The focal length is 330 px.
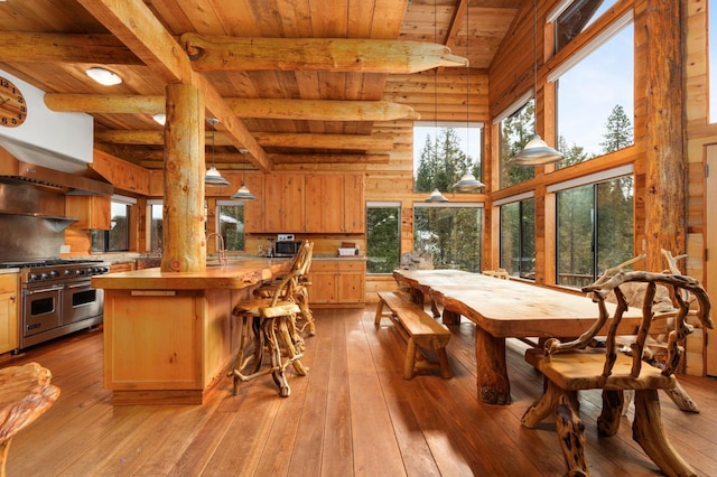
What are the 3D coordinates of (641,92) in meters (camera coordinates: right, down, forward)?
(2.76, -1.43, 3.23)

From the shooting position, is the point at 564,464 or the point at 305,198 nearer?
the point at 564,464

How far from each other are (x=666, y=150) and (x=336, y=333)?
12.4 feet

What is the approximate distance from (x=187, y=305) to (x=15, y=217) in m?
3.31

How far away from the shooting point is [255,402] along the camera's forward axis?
2.31 m

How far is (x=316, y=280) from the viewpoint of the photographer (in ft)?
18.9

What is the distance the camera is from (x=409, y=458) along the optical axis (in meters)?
1.70

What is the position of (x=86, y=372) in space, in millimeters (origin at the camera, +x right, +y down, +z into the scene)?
(-2350, 1158, 2869)

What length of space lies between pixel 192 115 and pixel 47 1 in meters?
1.11

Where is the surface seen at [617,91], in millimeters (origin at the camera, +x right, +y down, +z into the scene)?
(2858, -1624, 3656)

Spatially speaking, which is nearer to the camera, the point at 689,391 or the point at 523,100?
the point at 689,391

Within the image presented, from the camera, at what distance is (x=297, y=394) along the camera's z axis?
7.97 feet

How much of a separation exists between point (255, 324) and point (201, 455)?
3.62 feet

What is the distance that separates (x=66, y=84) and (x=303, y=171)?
3.56 metres

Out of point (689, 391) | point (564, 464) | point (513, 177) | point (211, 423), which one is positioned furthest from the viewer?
point (513, 177)

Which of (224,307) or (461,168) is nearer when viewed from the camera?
(224,307)

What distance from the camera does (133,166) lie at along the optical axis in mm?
5805

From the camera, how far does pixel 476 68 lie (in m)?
6.54

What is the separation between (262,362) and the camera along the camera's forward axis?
3115mm

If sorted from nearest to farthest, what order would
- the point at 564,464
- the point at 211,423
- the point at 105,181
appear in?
1. the point at 564,464
2. the point at 211,423
3. the point at 105,181

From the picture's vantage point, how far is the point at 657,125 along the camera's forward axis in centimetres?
301

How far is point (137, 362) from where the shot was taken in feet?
7.52

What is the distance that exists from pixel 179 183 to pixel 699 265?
445cm
